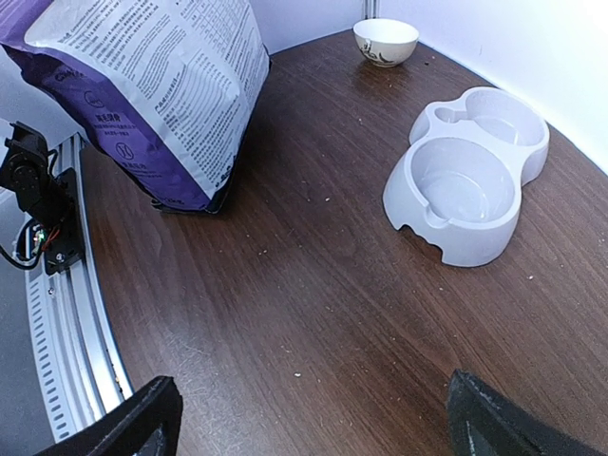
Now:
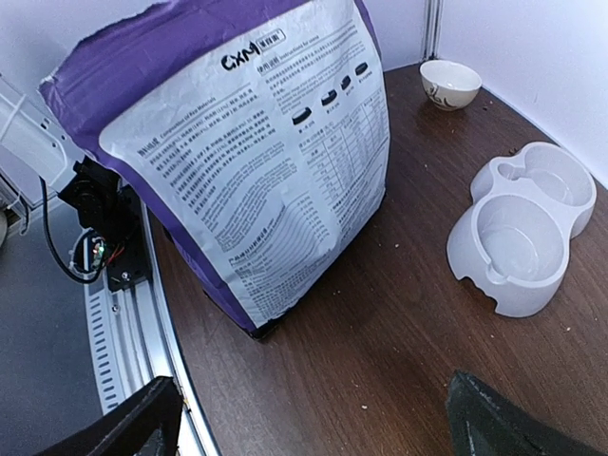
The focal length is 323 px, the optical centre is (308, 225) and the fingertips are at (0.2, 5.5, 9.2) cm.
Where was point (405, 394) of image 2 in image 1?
[343, 358]
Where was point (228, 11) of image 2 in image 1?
out of view
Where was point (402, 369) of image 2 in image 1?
[337, 330]
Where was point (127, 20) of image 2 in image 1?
out of view
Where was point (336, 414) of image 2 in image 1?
[267, 384]
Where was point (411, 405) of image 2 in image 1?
[351, 370]
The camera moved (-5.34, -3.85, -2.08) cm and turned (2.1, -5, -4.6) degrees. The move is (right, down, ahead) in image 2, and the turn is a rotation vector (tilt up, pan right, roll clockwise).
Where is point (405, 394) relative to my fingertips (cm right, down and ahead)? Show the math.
Same point in image 1: (343, 358)
Lens distortion: too large to triangulate
Estimated depth ≈ 28.6 cm
Right of the camera ≈ 9.7 cm
Down from the camera ≈ 17.1 cm
Offset = (right, down, depth) - fingertips = (9.7, 17.1, 28.6) - (0.2, 5.5, 9.2) = (9.5, 11.6, 19.4) cm
Between the fingers? no
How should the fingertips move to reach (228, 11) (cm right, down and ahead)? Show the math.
Same point in image 1: out of view, so can't triangulate
Estimated depth ≈ 17.5 cm
Right of the camera ≈ -5.3 cm
Down from the camera ≈ -14.0 cm
Offset = (right, down, depth) - fingertips = (-5.3, -14.0, 17.5) - (0.2, 5.5, 9.2) = (-5.5, -19.5, 8.3) cm
Between the fingers? no
